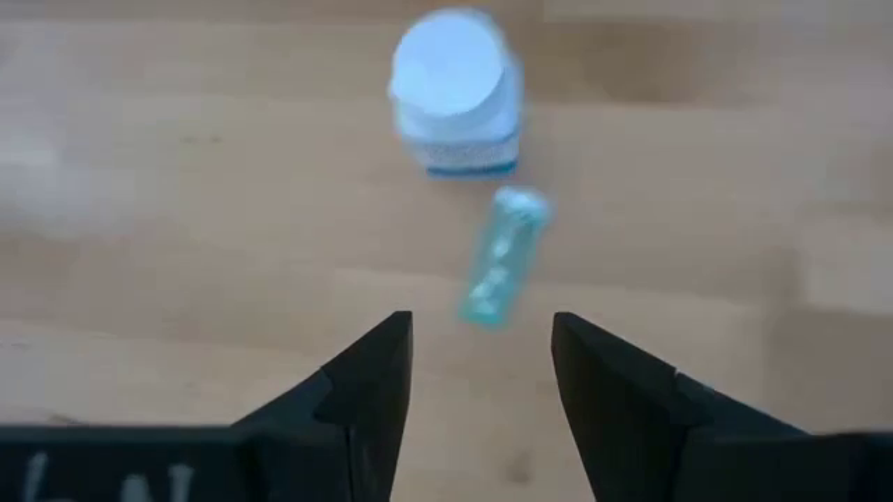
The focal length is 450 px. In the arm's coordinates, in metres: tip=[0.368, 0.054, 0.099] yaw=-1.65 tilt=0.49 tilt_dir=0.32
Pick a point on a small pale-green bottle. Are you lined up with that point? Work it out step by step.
Small pale-green bottle: at (498, 261)
Where the gripper would land: (514, 304)
Offset right in the image ~ -0.008 m
Offset up in the image ~ 0.020 m
Image right, in the arm's axes = (cos(yaw), sin(yaw)) = (cos(-1.65), sin(-1.65)) = (-0.079, -0.997)
Image up, in the arm's axes = (-sin(yaw), cos(yaw)) = (0.997, -0.079)
Move = offset right * image right + offset up * image up = -0.008 * (-0.079, -0.997) + 0.020 * (0.997, -0.079) = (0.021, 0.006) m
New position = tip + move = (0.368, 0.054) + (0.021, 0.006) = (0.389, 0.060) m
Length of the move = sqrt(0.021**2 + 0.006**2) = 0.022 m
Lined up (within 0.02 m)? 0.022 >= 0.02, so no
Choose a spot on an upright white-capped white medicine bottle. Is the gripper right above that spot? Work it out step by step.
Upright white-capped white medicine bottle: at (456, 95)
Where the gripper would land: (514, 304)
Offset right in the image ~ -0.013 m
Offset up in the image ~ 0.070 m
Image right, in the arm's axes = (cos(yaw), sin(yaw)) = (cos(-1.65), sin(-1.65)) = (-0.079, -0.997)
Image up, in the arm's axes = (-sin(yaw), cos(yaw)) = (0.997, -0.079)
Move = offset right * image right + offset up * image up = -0.013 * (-0.079, -0.997) + 0.070 * (0.997, -0.079) = (0.071, 0.007) m
New position = tip + move = (0.368, 0.054) + (0.071, 0.007) = (0.439, 0.061) m
Length of the move = sqrt(0.071**2 + 0.007**2) = 0.071 m
Lined up (within 0.02 m)? 0.071 >= 0.02, so no
